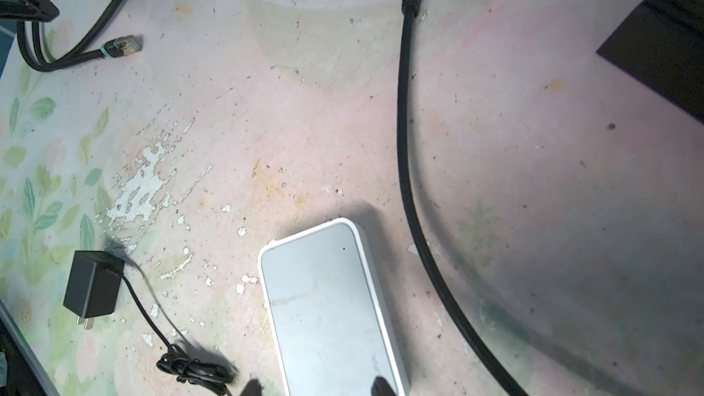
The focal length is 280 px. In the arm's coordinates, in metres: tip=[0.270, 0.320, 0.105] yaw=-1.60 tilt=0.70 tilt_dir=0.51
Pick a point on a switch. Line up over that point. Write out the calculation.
Switch: pixel (332, 317)
Where the gripper would land: (358, 342)
Offset right in the picture ~ -0.014 m
Offset up in the picture ~ 0.013 m
Picture right, in the arm's axes = (cos(yaw), sin(yaw)) = (cos(-1.60), sin(-1.60)) = (-0.029, -1.000)
Picture up, in the arm's axes = (-sin(yaw), cos(yaw)) = (1.000, -0.029)
Move = offset right * picture right + offset up * picture up = -0.014 * (-0.029, -1.000) + 0.013 * (1.000, -0.029) = (0.013, 0.014) m
Target = tip + move = (0.270, 0.320) + (0.013, 0.014) = (0.283, 0.334) m
Length of the move = sqrt(0.013**2 + 0.014**2) = 0.019 m
Already lined up (within 0.02 m)? 0.019 < 0.02, so yes
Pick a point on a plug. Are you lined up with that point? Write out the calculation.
Plug: pixel (125, 45)
Where the gripper would land: (358, 342)
Offset right in the picture ~ -0.227 m
Offset up in the picture ~ 0.243 m
Picture right, in the arm's axes = (cos(yaw), sin(yaw)) = (cos(-1.60), sin(-1.60)) = (-0.029, -1.000)
Picture up, in the arm's axes = (-sin(yaw), cos(yaw)) = (1.000, -0.029)
Move = offset right * picture right + offset up * picture up = -0.227 * (-0.029, -1.000) + 0.243 * (1.000, -0.029) = (0.250, 0.220) m
Target = tip + move = (0.270, 0.320) + (0.250, 0.220) = (0.520, 0.540) m
Length of the move = sqrt(0.250**2 + 0.220**2) = 0.333 m
Lined up (within 0.02 m)? 0.333 >= 0.02, so no
